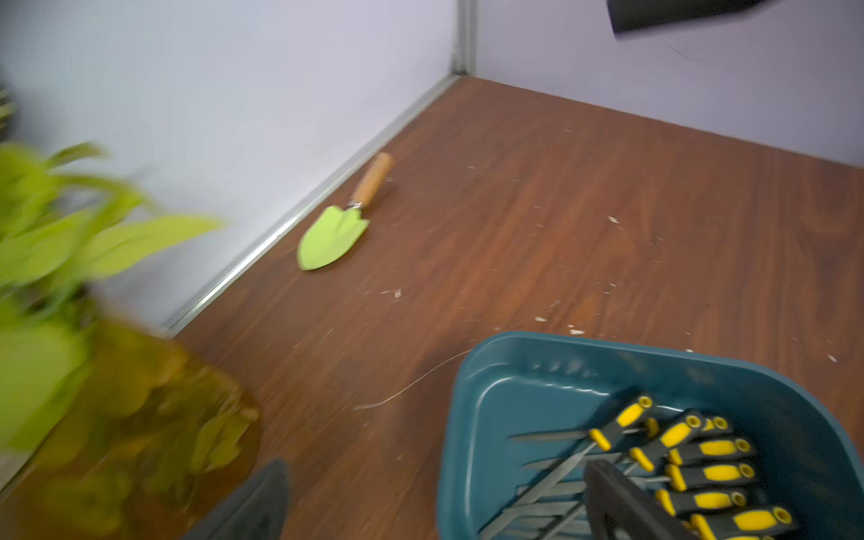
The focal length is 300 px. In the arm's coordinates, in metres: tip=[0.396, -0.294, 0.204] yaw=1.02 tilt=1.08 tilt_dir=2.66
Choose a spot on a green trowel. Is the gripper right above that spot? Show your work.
Green trowel: pixel (337, 227)
Where the gripper would land: (459, 494)
Offset right in the picture ~ -0.147 m
Offset up in the picture ~ 0.281 m
Picture right, in the arm's axes = (cos(yaw), sin(yaw)) = (cos(1.02), sin(1.02)) = (0.523, 0.852)
Picture up, in the arm's axes = (-sin(yaw), cos(yaw)) = (-0.852, 0.523)
Move = offset right * picture right + offset up * picture up = -0.147 * (0.523, 0.852) + 0.281 * (-0.852, 0.523) = (-0.316, 0.022) m
Target = tip + move = (0.396, -0.294) + (-0.316, 0.022) = (0.080, -0.272) m
Length of the move = sqrt((-0.316)**2 + 0.022**2) = 0.317 m
Lined up (within 0.02 m)? 0.317 >= 0.02, so no
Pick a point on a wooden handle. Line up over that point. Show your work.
Wooden handle: pixel (382, 164)
Where the gripper would land: (459, 494)
Offset right in the picture ~ -0.088 m
Offset up in the picture ~ 0.366 m
Picture right, in the arm's axes = (cos(yaw), sin(yaw)) = (cos(1.02), sin(1.02)) = (0.523, 0.852)
Picture up, in the arm's axes = (-sin(yaw), cos(yaw)) = (-0.852, 0.523)
Move = offset right * picture right + offset up * picture up = -0.088 * (0.523, 0.852) + 0.366 * (-0.852, 0.523) = (-0.358, 0.116) m
Target = tip + move = (0.396, -0.294) + (-0.358, 0.116) = (0.038, -0.178) m
Length of the move = sqrt((-0.358)**2 + 0.116**2) = 0.376 m
Lined up already (within 0.02 m)? 0.376 >= 0.02, so no
